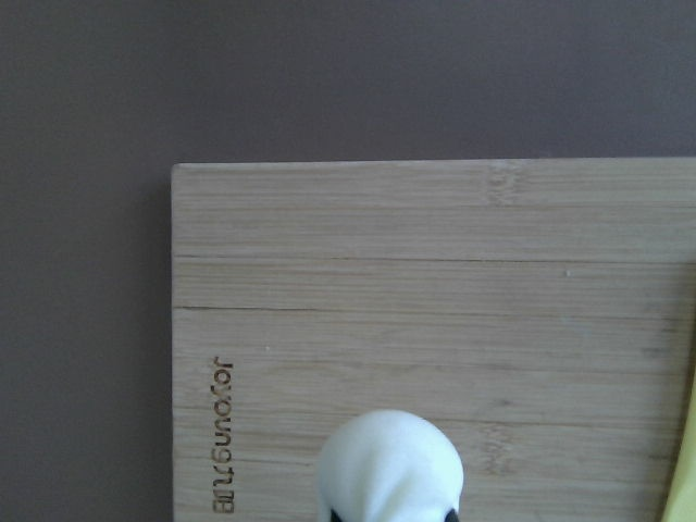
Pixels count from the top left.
Find the real distance, not the image one, between the point at (85, 83) and the point at (35, 281). (in mm) Number only.
Answer:
100
Work out how much farther the point at (84, 182) lies from the camera than the point at (525, 283) does. (in mm) Number only.
Answer:
37
So is the wooden cutting board at pixel (435, 283) further from the camera than 330mm, would you say?
Answer:
no
How far apart are the point at (84, 182) and the wooden cutting board at pixel (435, 283) in real space, point to point? (in mm) Number only.
Answer:
175
Has the point at (35, 281) got more than 200mm of space between it and the camera?
Answer:
yes
